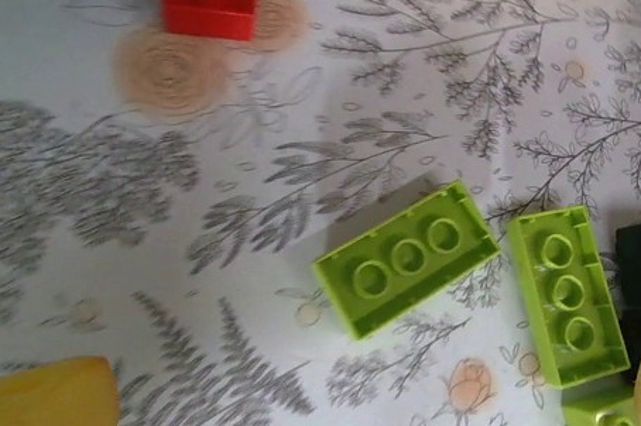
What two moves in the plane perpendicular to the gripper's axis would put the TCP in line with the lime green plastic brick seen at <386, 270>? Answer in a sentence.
It's 5 millimetres to the right and 41 millimetres down.
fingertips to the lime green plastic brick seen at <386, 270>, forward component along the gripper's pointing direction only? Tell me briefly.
90 millimetres more.
